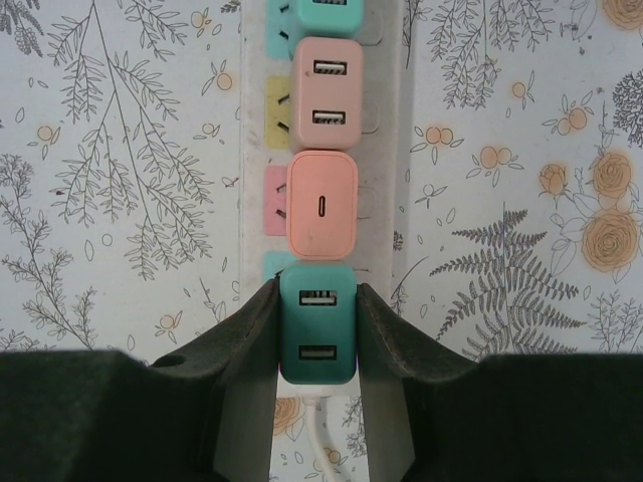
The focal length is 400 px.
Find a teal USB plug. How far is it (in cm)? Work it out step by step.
Pixel: (316, 323)
Edges: (317, 265), (317, 384)
Size in pixels = 384 - 265 = 119 px
Physical size ≈ 4.1 cm
Depth = focal length · physical size / size in pixels = 400 · 4.1 / 119 = 13.8 cm
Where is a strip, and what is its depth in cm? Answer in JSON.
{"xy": [253, 151], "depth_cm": 21.4}
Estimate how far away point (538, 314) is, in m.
0.250
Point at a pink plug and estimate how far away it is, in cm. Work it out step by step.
Pixel: (329, 90)
Edges: (325, 148), (328, 37)
Size in pixels = √((328 - 325)² + (148 - 37)²) = 111 px
Physical size ≈ 4.0 cm
Depth = focal length · physical size / size in pixels = 400 · 4.0 / 111 = 14.4 cm
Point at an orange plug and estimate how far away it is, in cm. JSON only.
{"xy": [322, 204], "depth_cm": 14.9}
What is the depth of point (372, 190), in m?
0.226
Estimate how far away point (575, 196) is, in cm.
24.4
